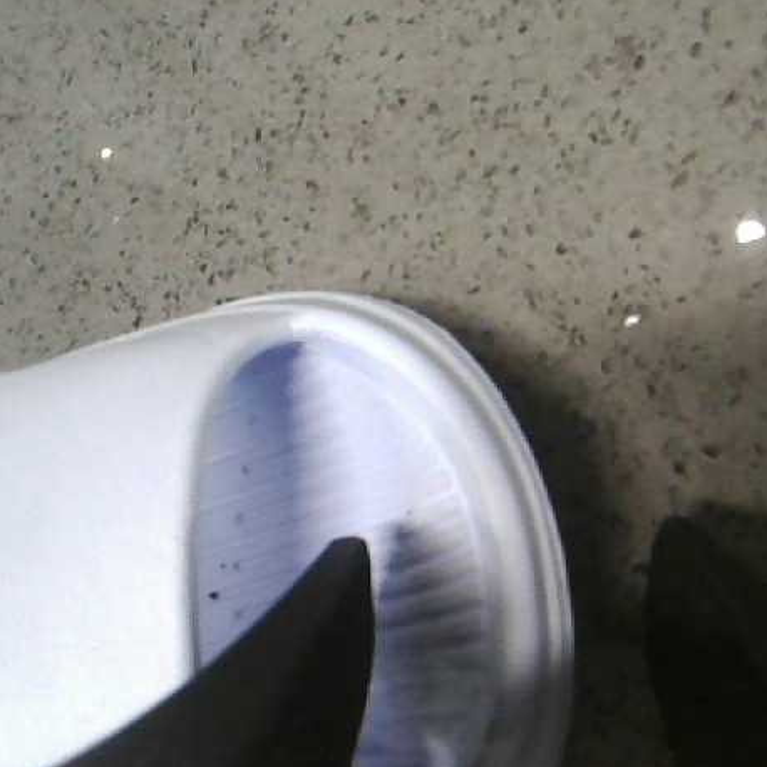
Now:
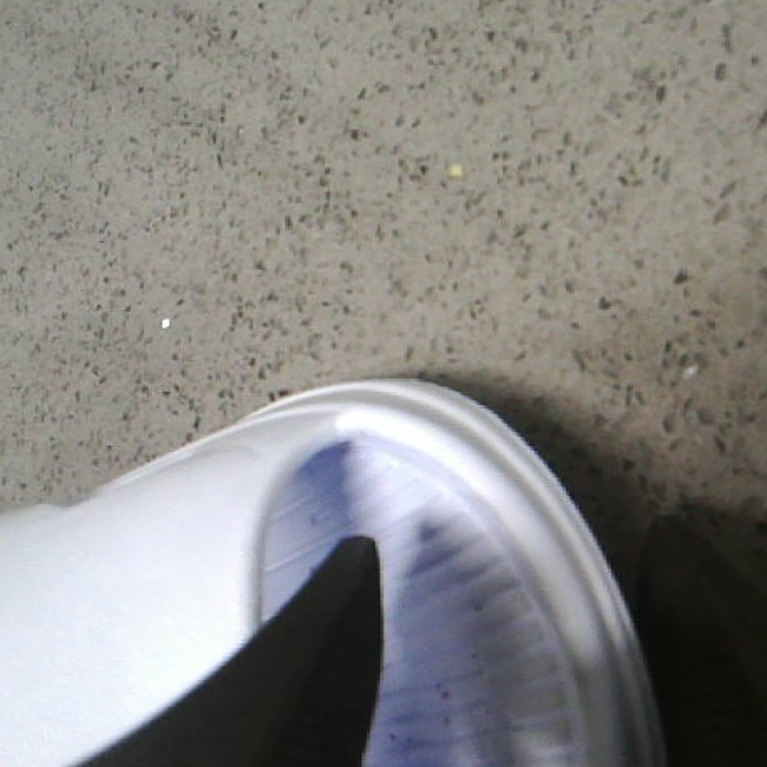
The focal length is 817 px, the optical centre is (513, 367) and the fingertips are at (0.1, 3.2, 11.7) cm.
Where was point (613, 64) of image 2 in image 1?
[598, 28]
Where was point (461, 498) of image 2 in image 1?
[410, 409]
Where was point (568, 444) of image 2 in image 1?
[510, 376]
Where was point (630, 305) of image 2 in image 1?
[584, 254]
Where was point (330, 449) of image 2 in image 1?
[281, 349]
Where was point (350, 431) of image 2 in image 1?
[306, 330]
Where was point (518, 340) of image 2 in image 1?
[474, 275]
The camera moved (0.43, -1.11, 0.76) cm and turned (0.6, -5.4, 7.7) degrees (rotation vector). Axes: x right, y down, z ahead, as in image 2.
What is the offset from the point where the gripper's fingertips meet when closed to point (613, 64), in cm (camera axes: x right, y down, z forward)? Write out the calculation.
In image 1: (598, 28)
Lens distortion: small
With the camera's turn undone = (598, 28) rotated by (-0.6, 5.4, -7.7) degrees = (630, 21)
Parallax in y = 21 - 64 = -43 px
Pixels from centre = 21 - 367 = -346 px
Depth = (focal length · move down - pixels from centre · move ahead) / parallax = (817 · (-1.11) - (-346) · 0.76) / (-43) = (-906.87 - (-262.96)) / (-43) = -643.91 / (-43) = 15.0 cm
Right of the camera = (x - centre x) · depth / focal length = (613 - 513) · 15.0 / 817 = 1.8 cm
Down from the camera = (y - centre y) · depth / focal length = (64 - 367) · 15.0 / 817 = -5.6 cm
Offset = (right, down, depth) - fingertips = (1.8, -5.6, 15.0) - (0.1, 3.2, 11.7) = (1.7, -8.8, 3.3) cm
Would the fingertips close on that exact spot? no
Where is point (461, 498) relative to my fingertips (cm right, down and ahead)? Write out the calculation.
In image 1: (410, 409)
Lens distortion: small
With the camera's turn undone = (410, 409) rotated by (-0.6, 5.4, -7.7) degrees = (494, 425)
Parallax in y = 425 - 498 = -73 px
Pixels from centre = 425 - 367 = 58 px
Depth = (focal length · move down - pixels from centre · move ahead) / parallax = (817 · (-1.11) - 58 · 0.76) / (-73) = (-906.87 - 44.08) / (-73) = -950.95 / (-73) = 13.0 cm
Right of the camera = (x - centre x) · depth / focal length = (461 - 513) · 13.0 / 817 = -0.8 cm
Down from the camera = (y - centre y) · depth / focal length = (498 - 367) · 13.0 / 817 = 2.1 cm
Offset = (right, down, depth) - fingertips = (-0.8, 2.1, 13.0) - (0.1, 3.2, 11.7) = (-0.9, -1.1, 1.3) cm
Would the fingertips close on that exact spot? no
